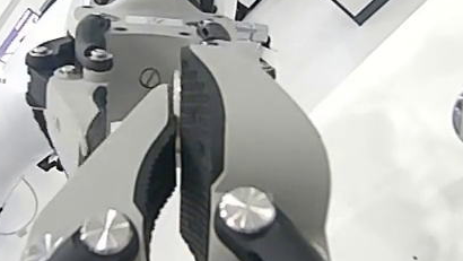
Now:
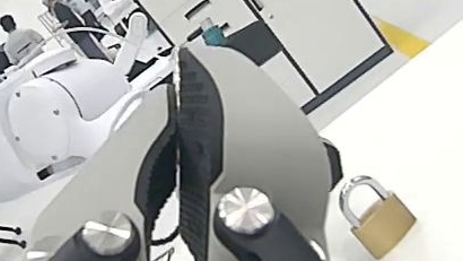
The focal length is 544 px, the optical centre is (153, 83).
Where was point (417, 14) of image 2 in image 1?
out of view
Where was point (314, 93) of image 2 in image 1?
out of view
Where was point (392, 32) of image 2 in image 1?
out of view
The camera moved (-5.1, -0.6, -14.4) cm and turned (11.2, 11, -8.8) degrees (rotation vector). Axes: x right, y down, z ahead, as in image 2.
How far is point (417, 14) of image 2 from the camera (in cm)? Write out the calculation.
Same point in image 1: out of view, so can't triangulate
Estimated depth ≈ 254.6 cm
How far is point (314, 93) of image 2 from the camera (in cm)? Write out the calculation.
Same point in image 1: out of view, so can't triangulate
Estimated depth ≈ 246.7 cm
